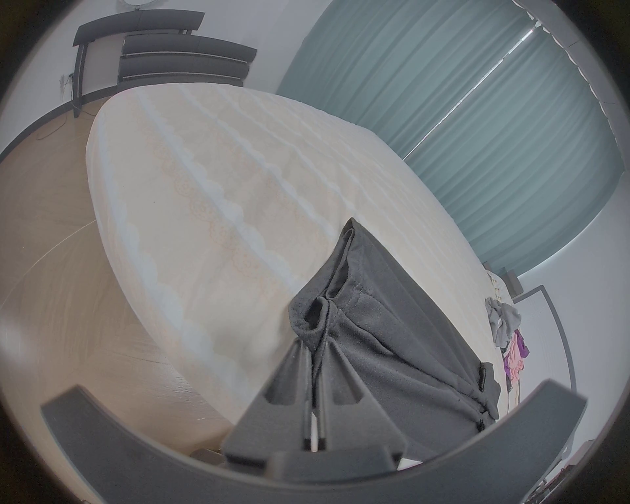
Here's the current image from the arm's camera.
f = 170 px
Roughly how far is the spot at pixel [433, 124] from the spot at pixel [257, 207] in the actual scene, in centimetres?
168.7

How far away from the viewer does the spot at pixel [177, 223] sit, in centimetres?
10.3

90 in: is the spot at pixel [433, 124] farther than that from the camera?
no

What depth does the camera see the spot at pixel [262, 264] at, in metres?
0.125

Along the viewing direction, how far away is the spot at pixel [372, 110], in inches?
47.6

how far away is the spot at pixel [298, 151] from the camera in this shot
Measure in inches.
9.4

